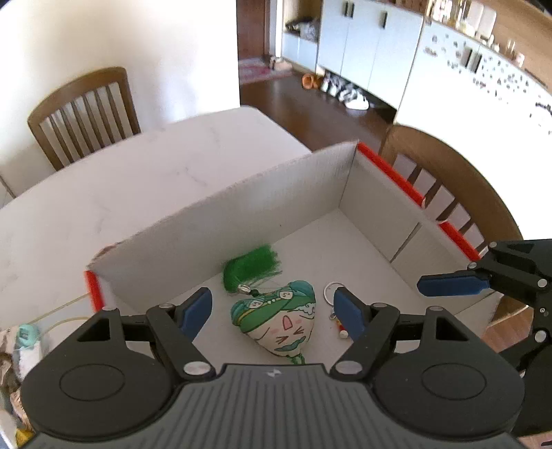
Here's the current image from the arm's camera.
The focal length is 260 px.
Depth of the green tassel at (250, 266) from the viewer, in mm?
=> 261 millimeters
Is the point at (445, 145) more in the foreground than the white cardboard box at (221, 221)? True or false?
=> false
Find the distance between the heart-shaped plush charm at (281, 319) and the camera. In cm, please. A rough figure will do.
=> 21 centimeters
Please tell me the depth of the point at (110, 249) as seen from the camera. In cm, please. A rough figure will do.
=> 16 centimeters
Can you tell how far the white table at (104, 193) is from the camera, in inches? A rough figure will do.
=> 13 inches
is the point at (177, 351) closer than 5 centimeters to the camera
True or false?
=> false
